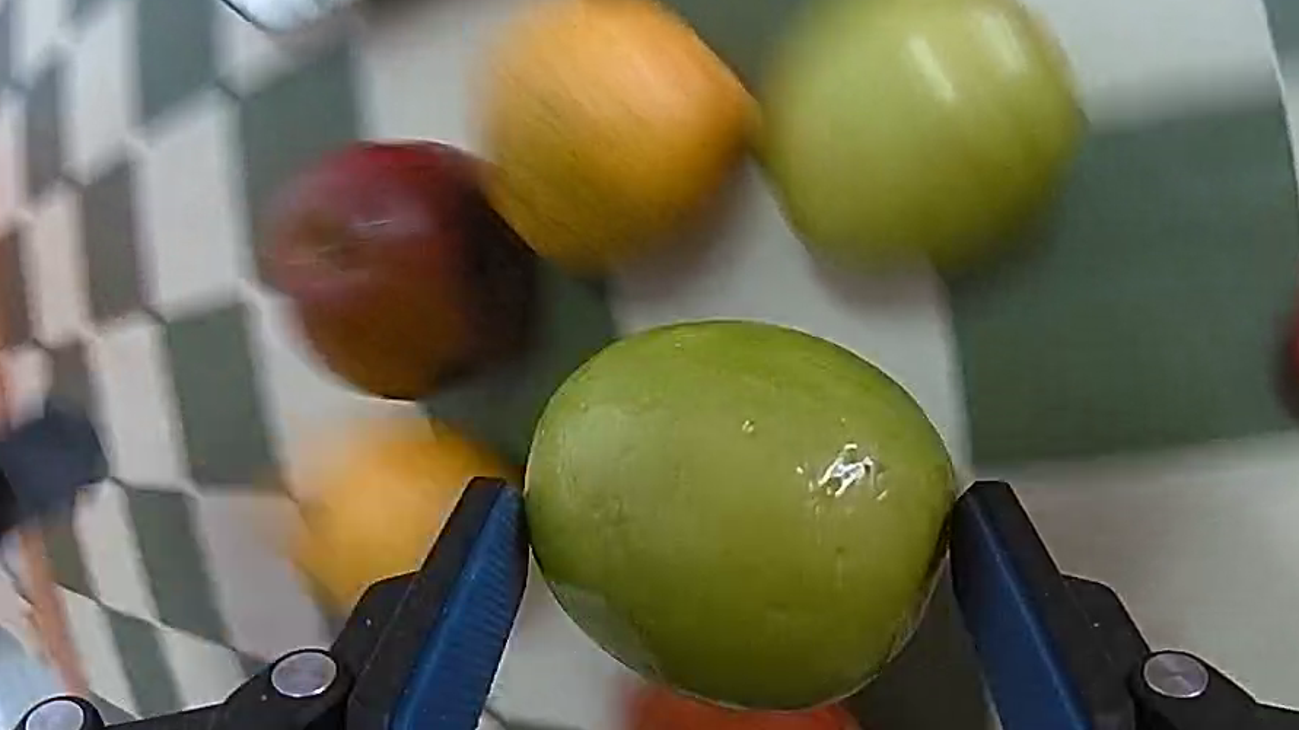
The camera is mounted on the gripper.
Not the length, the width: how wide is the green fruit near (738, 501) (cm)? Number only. 5.2
